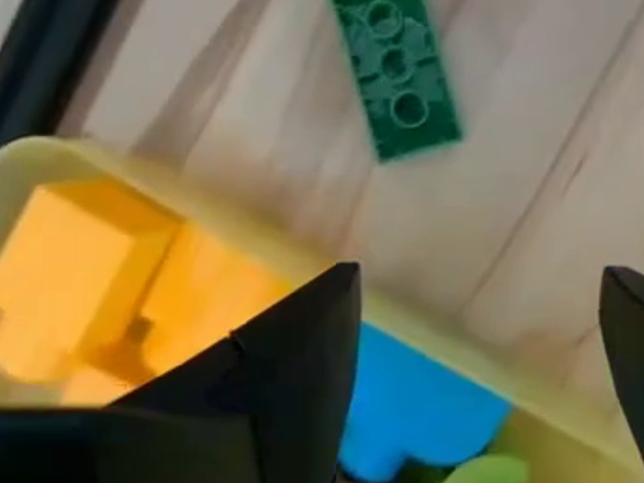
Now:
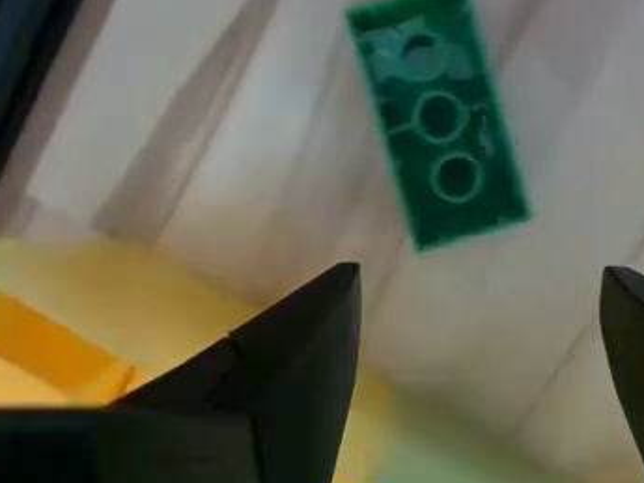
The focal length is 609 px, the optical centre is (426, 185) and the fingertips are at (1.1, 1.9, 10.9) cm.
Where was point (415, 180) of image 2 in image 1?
[378, 109]
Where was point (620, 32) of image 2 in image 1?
[534, 6]
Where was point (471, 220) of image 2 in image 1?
[420, 139]
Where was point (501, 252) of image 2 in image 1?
[444, 165]
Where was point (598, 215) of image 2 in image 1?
[518, 142]
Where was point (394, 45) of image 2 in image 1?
[363, 11]
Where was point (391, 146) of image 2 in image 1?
[360, 85]
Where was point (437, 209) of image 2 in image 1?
[394, 131]
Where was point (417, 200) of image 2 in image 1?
[379, 124]
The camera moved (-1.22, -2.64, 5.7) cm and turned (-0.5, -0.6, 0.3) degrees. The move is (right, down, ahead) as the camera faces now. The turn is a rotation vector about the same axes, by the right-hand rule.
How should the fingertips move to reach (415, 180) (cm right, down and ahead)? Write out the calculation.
Match in image 1: (378, 109)
Lens distortion: small
Without the rotation = (378, 109) rotated by (0.5, 0.6, -0.3) degrees = (384, 104)
Shift in y = 104 - 180 = -76 px
Pixels from centre = 104 - 185 = -81 px
Depth = (focal length * move down - pixels from centre * move ahead) / shift = (609 * (-2.64) - (-81) * 5.7) / (-76) = (-1607.76 - (-461.7)) / (-76) = -1146.06 / (-76) = 15.1 cm
Right of the camera = (x - centre x) * depth / focal length = (415 - 426) * 15.1 / 609 = -0.3 cm
Down from the camera = (y - centre y) * depth / focal length = (180 - 185) * 15.1 / 609 = -0.1 cm
Offset = (right, down, depth) - fingertips = (-0.3, -0.1, 15.1) - (1.1, 1.9, 10.9) = (-1.4, -2.0, 4.2) cm
Between the fingers? no
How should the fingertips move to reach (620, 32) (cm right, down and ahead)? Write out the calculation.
Match in image 1: (534, 6)
Lens distortion: small
Without the rotation = (534, 6) rotated by (0.5, 0.6, -0.3) degrees = (540, -1)
Shift in x = 540 - 620 = -80 px
Pixels from centre = 540 - 426 = 114 px
Depth = (focal length * move right - pixels from centre * move ahead) / shift = (609 * (-1.22) - 114 * 5.7) / (-80) = (-742.98 - 649.8) / (-80) = -1392.78 / (-80) = 17.4 cm
Right of the camera = (x - centre x) * depth / focal length = (620 - 426) * 17.4 / 609 = 5.5 cm
Down from the camera = (y - centre y) * depth / focal length = (32 - 185) * 17.4 / 609 = -4.4 cm
Offset = (right, down, depth) - fingertips = (5.5, -4.4, 17.4) - (1.1, 1.9, 10.9) = (4.4, -6.3, 6.5) cm
Between the fingers? no
